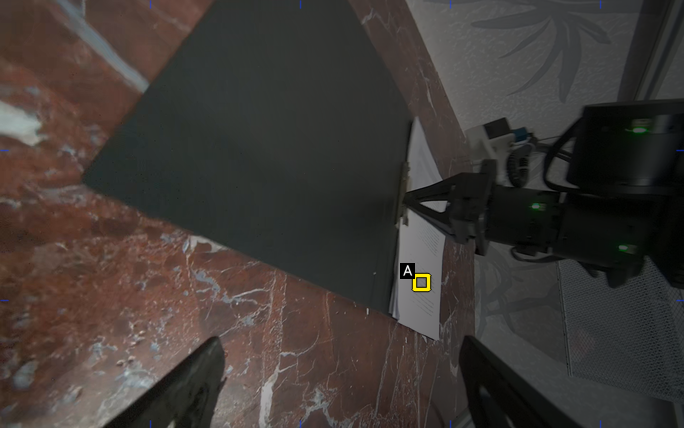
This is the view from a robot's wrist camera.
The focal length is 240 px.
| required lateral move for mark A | right |
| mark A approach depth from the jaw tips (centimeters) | 25.3 |
